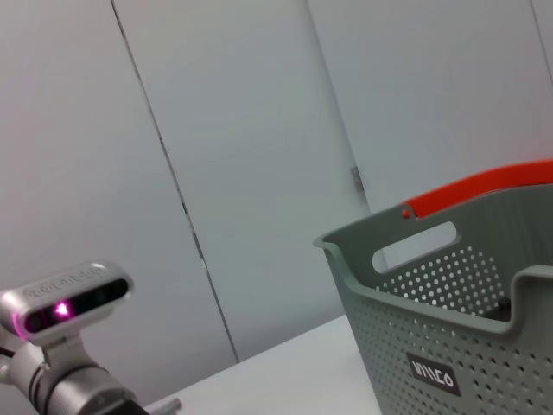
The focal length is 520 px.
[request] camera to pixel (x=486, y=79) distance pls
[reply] around 60.5 cm
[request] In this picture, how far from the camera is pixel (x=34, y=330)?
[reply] around 38.2 cm
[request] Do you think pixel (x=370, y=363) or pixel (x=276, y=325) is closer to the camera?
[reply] pixel (x=370, y=363)
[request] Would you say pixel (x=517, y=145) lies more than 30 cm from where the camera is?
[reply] yep
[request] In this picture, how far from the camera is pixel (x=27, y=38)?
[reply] around 81.4 cm
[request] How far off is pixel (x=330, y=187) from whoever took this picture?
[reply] around 91.4 cm
